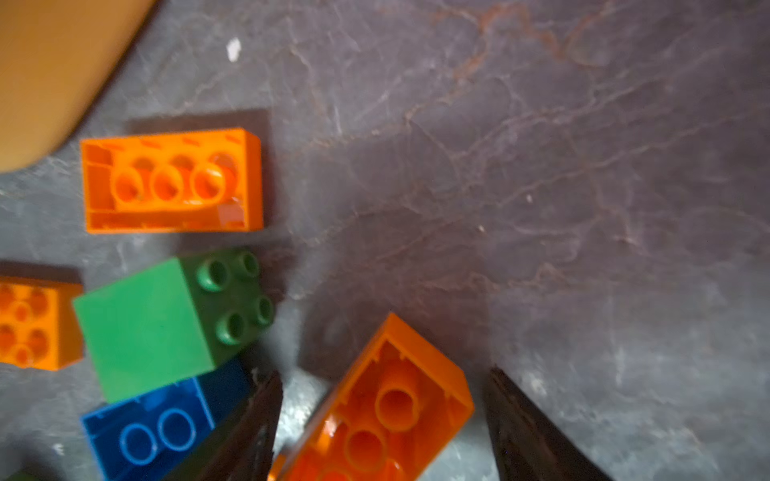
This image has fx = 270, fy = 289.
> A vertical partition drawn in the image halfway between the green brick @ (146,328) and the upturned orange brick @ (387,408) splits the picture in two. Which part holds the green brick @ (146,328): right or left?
left
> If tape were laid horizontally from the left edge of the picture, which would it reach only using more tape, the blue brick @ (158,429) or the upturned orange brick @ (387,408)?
the upturned orange brick
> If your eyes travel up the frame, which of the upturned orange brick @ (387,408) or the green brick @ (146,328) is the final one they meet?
the green brick
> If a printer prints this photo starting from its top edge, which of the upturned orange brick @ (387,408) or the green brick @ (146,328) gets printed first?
the green brick
